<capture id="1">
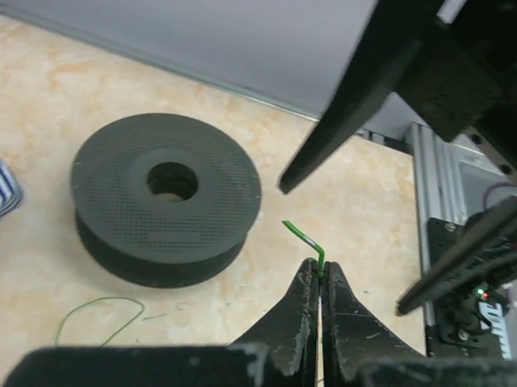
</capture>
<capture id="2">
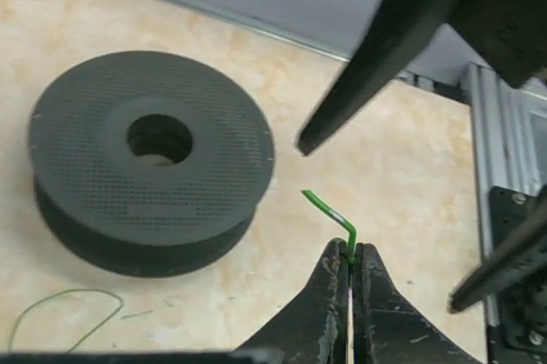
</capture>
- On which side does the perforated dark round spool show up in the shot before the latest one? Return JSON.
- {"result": "left"}
